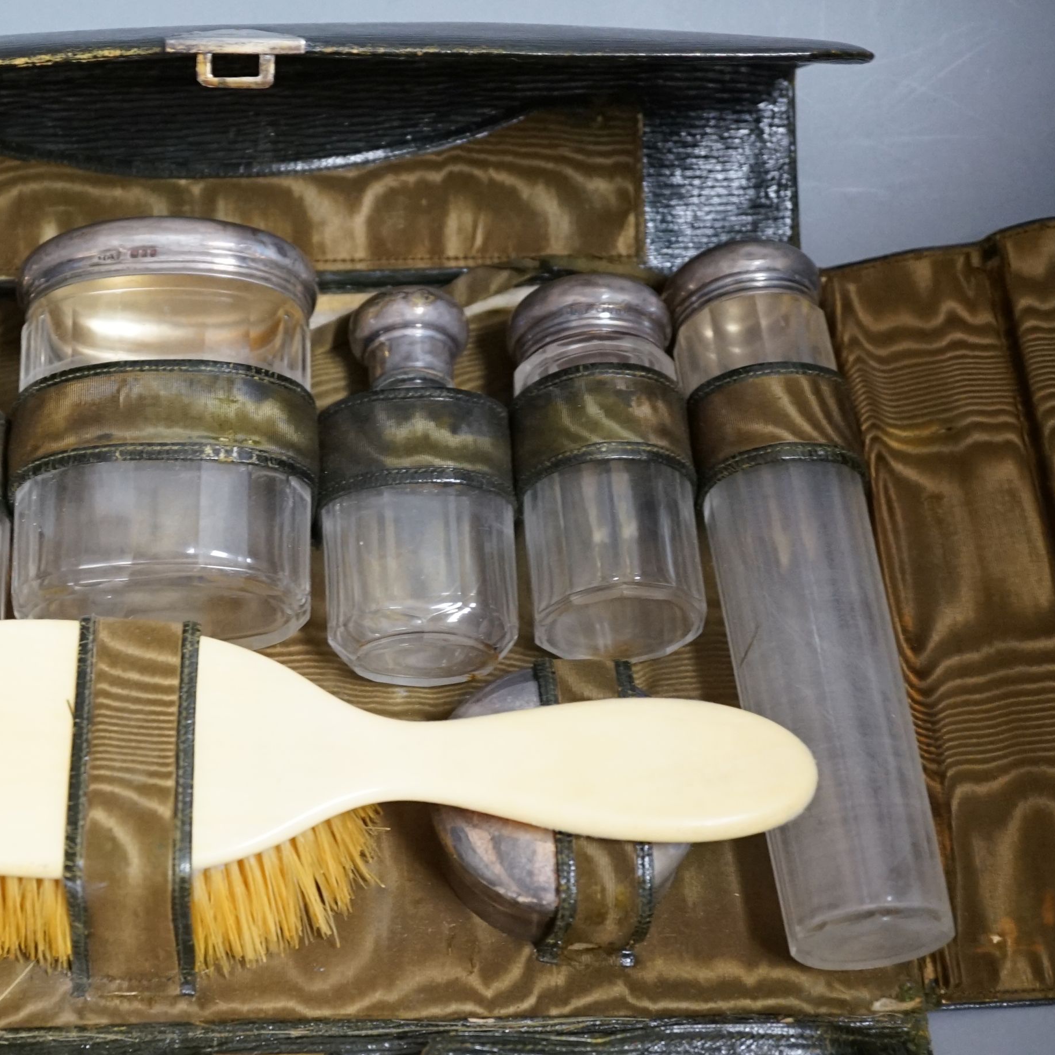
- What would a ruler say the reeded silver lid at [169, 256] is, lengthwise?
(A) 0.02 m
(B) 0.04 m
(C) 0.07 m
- (C)
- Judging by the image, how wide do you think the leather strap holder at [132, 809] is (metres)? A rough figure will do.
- 0.03 m
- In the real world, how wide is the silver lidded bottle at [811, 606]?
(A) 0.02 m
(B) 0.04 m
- (B)
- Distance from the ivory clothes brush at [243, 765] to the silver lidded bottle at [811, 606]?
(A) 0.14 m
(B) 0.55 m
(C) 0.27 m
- (A)
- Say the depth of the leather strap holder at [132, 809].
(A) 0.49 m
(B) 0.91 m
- (A)
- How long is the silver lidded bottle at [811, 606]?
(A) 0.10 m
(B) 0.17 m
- (B)
